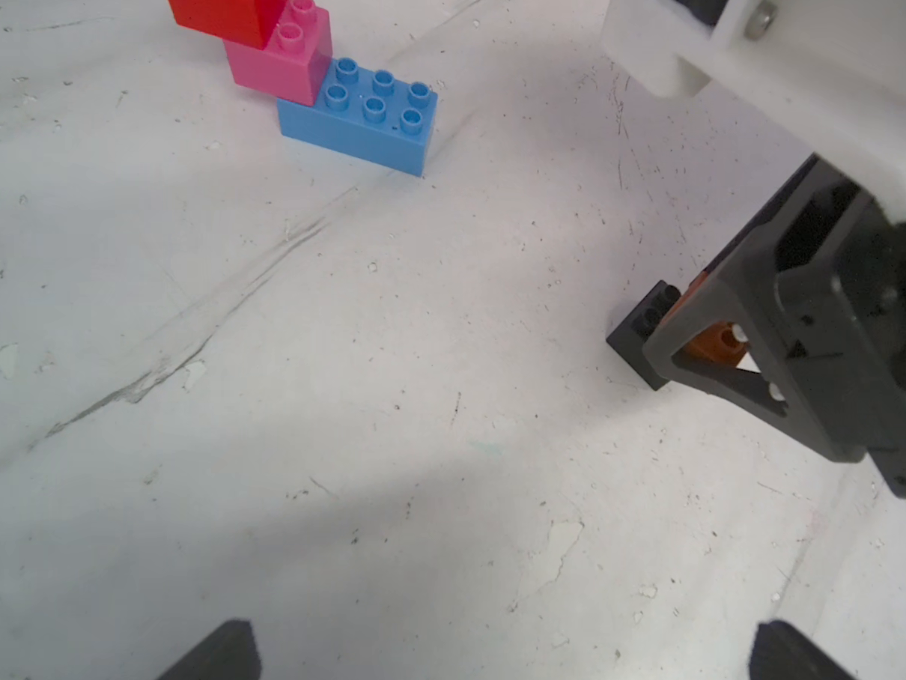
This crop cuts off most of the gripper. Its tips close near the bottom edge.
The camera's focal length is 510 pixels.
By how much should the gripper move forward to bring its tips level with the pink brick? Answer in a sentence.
I'd say 16.2 centimeters.
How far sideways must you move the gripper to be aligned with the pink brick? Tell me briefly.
Best guess: 8.8 centimeters to the left.
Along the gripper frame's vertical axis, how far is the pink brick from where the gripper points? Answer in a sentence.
That's 9.5 centimeters up, gripper frame.
